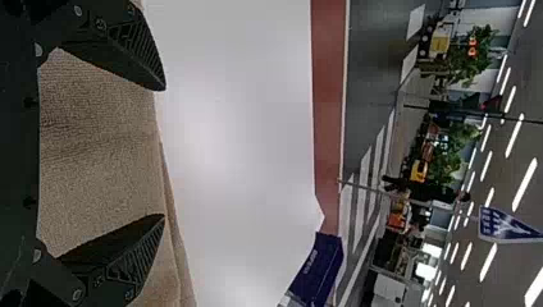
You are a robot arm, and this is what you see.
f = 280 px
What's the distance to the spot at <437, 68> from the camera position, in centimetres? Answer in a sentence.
The range from the camera to the spot at <437, 68> is 762.4 cm.

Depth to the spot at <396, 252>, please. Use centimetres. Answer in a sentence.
The spot at <396, 252> appears at a camera distance of 864.8 cm.

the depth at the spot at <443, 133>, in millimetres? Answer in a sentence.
From the viewpoint of this photo, the spot at <443, 133> is 9211 mm away.

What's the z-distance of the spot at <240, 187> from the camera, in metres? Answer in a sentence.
The spot at <240, 187> has a depth from the camera of 0.396 m.

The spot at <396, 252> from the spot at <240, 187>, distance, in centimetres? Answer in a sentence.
As the crow flies, the spot at <396, 252> to the spot at <240, 187> is 966.3 cm.

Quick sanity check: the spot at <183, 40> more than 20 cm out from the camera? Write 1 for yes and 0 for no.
1

